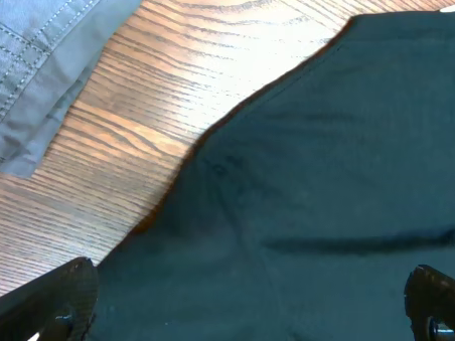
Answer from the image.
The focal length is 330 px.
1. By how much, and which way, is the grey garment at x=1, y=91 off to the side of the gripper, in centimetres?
12.2 centimetres left
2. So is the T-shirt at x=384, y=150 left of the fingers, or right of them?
Right
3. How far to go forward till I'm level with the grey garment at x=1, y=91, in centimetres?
8.5 centimetres
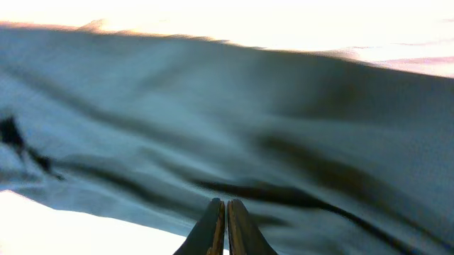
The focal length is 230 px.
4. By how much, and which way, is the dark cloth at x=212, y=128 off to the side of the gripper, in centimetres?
0.9 centimetres left
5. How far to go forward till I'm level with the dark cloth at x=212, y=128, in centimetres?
7.9 centimetres
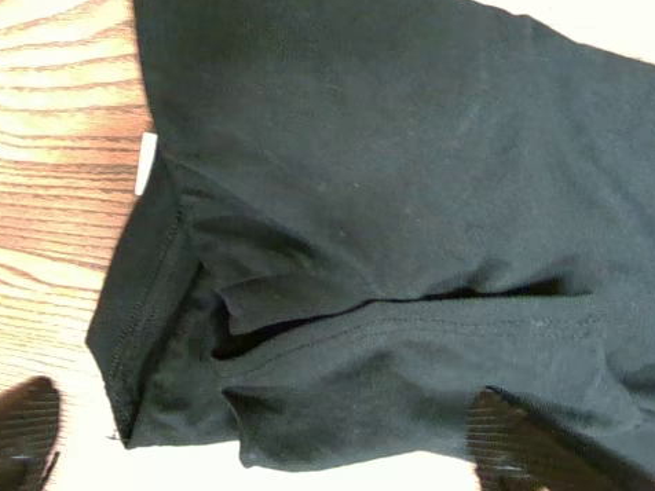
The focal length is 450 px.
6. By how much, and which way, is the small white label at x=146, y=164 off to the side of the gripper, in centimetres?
4.9 centimetres left
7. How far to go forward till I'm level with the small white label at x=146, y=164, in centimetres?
10.9 centimetres
